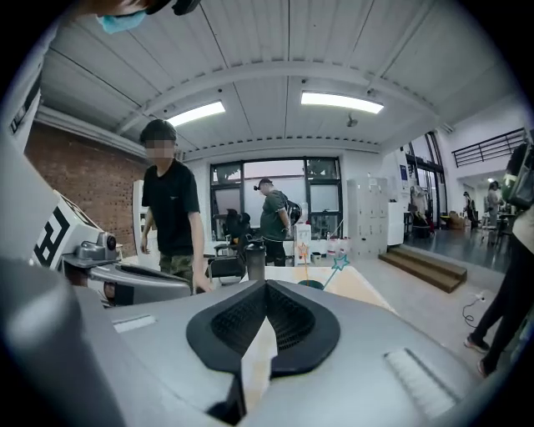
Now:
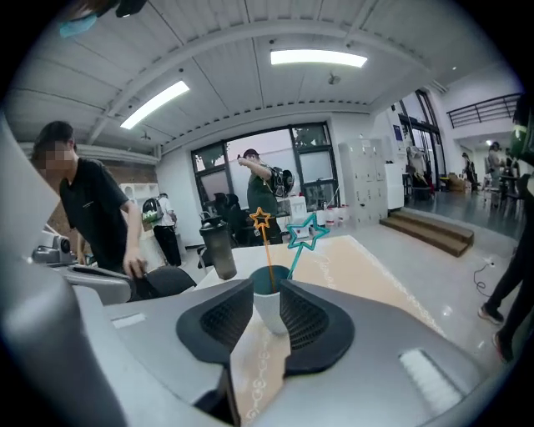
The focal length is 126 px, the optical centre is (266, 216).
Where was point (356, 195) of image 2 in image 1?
[359, 229]
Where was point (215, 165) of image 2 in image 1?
[231, 182]
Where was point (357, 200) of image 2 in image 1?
[359, 234]
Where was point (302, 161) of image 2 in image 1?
[312, 191]
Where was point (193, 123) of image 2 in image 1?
[219, 140]
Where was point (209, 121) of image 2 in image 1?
[233, 141]
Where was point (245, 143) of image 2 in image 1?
[262, 166]
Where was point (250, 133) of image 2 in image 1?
[268, 159]
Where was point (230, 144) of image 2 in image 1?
[248, 165]
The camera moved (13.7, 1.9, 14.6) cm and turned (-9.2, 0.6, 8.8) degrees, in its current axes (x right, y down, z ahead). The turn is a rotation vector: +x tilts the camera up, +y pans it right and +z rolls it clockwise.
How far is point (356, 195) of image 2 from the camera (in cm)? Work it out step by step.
In image 1: (359, 229)
Lens distortion: too large to triangulate
Depth: about 214.8 cm
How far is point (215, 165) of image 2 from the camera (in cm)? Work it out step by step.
In image 1: (231, 182)
Lens distortion: small
Without the rotation = (231, 182) rotated by (9.2, -0.6, -8.8) degrees = (221, 165)
Shift in x = 221 - 215 = 6 px, too small to triangulate
Depth: about 298.7 cm
